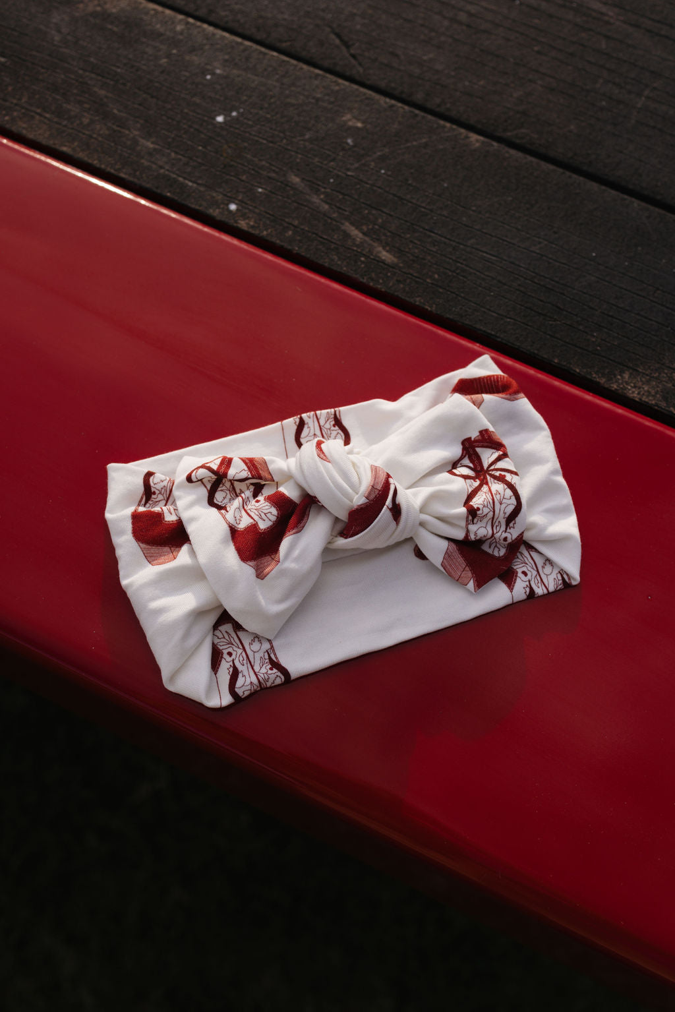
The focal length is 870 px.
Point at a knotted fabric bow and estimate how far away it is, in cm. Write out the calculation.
Position in the image: (341, 531)
Opposite edges: (130, 591), (559, 474)
Apparent span = sqrt((559 - 130)^2 + (591 - 474)^2) = 445 px
Actual span: about 17.0 cm
Depth = focal length * actual span / apparent span = 870 * 17.0 / 445 = 33.2 cm
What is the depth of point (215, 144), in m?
0.433
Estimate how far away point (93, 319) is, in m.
0.373
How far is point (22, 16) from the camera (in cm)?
44.4
